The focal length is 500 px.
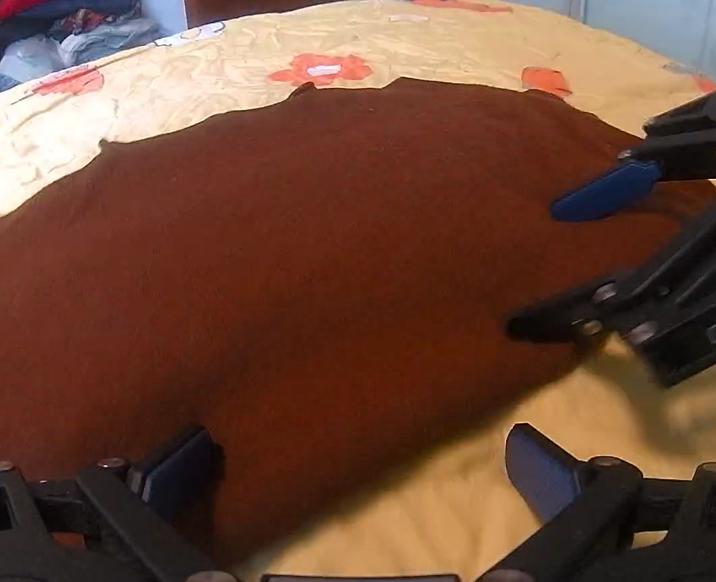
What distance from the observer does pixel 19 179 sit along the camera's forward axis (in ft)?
1.013

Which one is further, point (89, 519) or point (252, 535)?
point (252, 535)

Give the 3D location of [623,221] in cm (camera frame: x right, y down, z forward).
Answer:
(12.0, -3.3, 20.6)

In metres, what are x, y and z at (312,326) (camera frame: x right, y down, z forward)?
(-0.015, 0.012, 0.170)

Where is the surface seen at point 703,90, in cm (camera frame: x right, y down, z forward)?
(38.0, -22.7, 43.0)

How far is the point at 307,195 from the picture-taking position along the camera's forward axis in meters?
0.225

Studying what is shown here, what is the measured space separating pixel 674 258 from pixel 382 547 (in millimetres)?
115

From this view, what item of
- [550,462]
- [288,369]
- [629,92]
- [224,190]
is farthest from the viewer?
[629,92]

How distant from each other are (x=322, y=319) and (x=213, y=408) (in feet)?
0.159

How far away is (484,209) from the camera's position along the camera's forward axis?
0.213m

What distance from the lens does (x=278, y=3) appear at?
2284mm

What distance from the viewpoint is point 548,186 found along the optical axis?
0.755 feet

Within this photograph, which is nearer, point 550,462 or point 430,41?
point 550,462

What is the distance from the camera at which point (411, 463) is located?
0.140 metres

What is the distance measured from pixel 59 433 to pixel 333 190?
0.504 ft

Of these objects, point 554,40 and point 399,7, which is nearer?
point 554,40

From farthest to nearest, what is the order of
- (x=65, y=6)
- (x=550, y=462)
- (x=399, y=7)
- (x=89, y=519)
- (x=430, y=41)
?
(x=65, y=6)
(x=399, y=7)
(x=430, y=41)
(x=550, y=462)
(x=89, y=519)

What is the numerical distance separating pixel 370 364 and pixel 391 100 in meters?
0.230

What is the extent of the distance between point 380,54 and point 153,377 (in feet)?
1.383

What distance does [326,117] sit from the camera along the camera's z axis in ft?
1.020

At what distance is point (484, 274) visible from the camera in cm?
18.7

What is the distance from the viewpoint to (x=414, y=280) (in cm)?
18.4

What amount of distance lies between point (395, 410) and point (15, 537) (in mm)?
108
